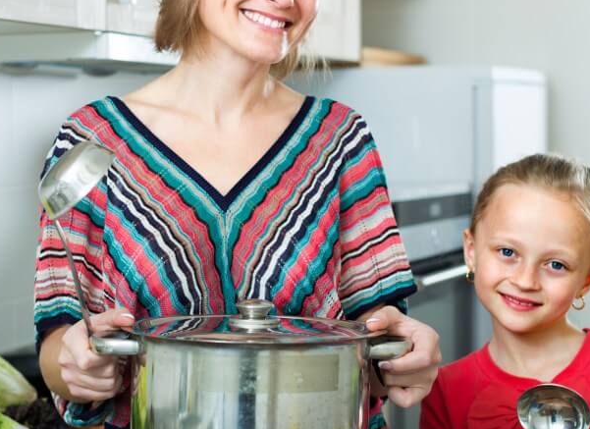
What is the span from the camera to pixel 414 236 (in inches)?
84.7

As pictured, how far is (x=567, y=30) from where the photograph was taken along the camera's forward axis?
2.78 m

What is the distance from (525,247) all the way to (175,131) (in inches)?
17.7

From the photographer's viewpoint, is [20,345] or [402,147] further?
[402,147]

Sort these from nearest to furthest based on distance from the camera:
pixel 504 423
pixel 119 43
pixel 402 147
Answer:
pixel 504 423
pixel 119 43
pixel 402 147

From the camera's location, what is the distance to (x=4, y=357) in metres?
1.75

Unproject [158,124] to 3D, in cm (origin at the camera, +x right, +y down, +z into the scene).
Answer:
(-14, -9, 113)

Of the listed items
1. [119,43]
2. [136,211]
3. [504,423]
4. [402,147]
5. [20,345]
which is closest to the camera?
[136,211]

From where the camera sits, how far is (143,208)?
1.08 m

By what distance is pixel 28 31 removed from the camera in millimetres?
1640

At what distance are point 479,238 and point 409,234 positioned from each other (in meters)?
0.74

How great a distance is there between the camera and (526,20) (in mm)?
2822

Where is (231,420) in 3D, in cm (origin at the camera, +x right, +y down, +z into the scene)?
(-5, 15, 85)

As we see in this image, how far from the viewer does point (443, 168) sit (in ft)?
8.39

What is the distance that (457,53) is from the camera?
2915mm

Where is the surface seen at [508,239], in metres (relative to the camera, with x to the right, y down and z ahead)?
(0.25, 0.03, 1.34)

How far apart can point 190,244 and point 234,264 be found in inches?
1.9

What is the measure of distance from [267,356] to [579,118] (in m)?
2.07

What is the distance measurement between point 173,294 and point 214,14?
273 mm

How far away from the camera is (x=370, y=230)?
117cm

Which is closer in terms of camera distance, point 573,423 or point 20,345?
point 573,423

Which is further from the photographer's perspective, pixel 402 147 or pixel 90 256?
pixel 402 147

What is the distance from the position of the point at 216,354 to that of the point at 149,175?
11.8 inches
